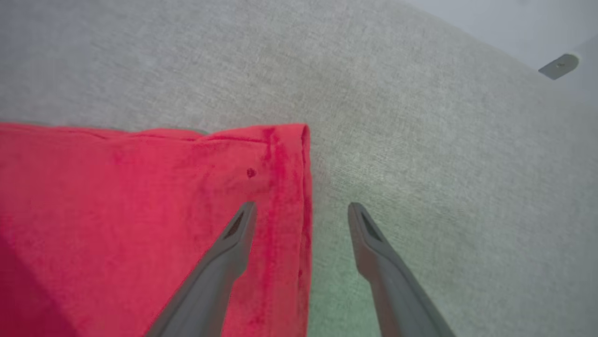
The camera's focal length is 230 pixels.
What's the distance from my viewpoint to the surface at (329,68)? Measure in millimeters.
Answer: 155
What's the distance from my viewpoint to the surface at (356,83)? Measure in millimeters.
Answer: 156
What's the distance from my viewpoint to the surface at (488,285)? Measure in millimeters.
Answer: 142
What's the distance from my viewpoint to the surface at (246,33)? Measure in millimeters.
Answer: 152
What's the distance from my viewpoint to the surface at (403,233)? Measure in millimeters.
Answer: 139
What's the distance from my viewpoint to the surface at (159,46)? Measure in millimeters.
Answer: 142
